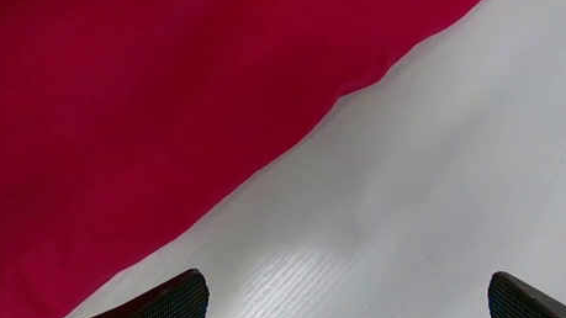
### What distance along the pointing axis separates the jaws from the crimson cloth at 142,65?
8.9 centimeters in the pointing direction.

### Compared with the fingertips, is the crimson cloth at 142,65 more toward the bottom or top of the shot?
The crimson cloth at 142,65 is nearer the top of the shot than the fingertips.

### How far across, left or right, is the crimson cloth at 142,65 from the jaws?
For the crimson cloth at 142,65: 8.2 centimeters to the left.

